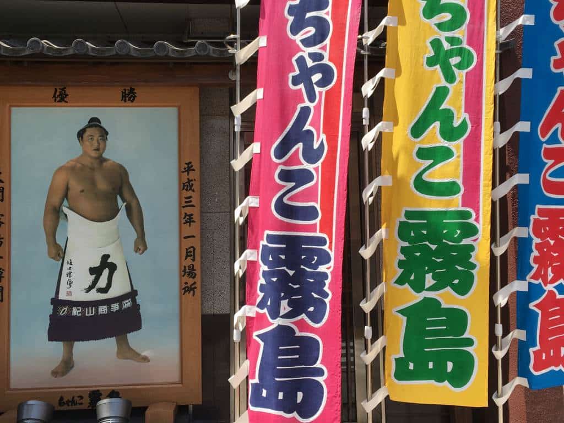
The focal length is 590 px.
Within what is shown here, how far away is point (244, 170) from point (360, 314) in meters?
2.55

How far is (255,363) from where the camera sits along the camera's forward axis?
5617 mm

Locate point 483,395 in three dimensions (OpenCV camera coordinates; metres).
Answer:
(2.01, 1.83, 5.84)

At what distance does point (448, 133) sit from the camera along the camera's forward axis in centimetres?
597

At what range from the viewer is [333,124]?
5688 millimetres

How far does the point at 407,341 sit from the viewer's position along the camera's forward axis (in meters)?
5.90

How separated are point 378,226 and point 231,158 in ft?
7.49

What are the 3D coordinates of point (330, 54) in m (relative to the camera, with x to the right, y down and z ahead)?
(0.48, -1.54, 5.72)

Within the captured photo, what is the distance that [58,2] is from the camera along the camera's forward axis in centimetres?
779

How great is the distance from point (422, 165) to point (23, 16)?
5.92 metres

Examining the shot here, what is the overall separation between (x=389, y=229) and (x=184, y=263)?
10.1 ft

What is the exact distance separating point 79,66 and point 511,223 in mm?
5900

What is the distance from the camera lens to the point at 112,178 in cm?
782

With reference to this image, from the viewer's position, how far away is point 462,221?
593 centimetres

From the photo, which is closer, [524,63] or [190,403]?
[524,63]

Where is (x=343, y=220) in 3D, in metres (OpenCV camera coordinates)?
(0.59, 0.09, 5.63)

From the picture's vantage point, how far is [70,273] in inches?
301

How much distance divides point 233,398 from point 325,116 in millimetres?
4142

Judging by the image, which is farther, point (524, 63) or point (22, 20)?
point (22, 20)

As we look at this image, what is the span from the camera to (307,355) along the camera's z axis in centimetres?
558
